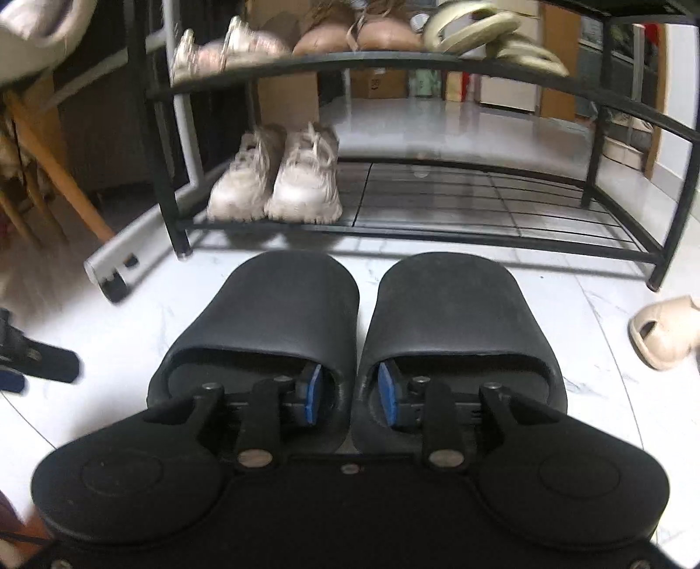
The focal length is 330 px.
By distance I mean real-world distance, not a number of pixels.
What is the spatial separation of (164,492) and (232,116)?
70.1 centimetres

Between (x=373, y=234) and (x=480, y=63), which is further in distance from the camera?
(x=373, y=234)

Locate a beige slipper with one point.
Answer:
[665,328]

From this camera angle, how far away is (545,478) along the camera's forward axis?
44 millimetres

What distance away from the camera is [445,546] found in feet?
0.115

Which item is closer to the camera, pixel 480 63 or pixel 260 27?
pixel 480 63

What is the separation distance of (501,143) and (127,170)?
115.4 cm

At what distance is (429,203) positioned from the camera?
0.557 m

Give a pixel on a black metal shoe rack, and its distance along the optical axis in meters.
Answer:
[393,65], 0.265 meters

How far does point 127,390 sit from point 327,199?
0.330 meters

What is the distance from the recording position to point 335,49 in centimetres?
27.4

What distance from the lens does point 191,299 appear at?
0.377 metres

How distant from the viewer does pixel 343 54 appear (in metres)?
0.265

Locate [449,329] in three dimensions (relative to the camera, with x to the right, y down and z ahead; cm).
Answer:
(4.2, 1.8, 13.5)

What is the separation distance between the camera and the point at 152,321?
346 mm

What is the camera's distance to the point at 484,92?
199.0 centimetres

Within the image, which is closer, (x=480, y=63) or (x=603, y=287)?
(x=480, y=63)

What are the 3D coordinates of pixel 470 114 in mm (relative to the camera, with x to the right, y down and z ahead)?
(691, -1008, 1625)

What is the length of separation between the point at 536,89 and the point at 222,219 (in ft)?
8.176
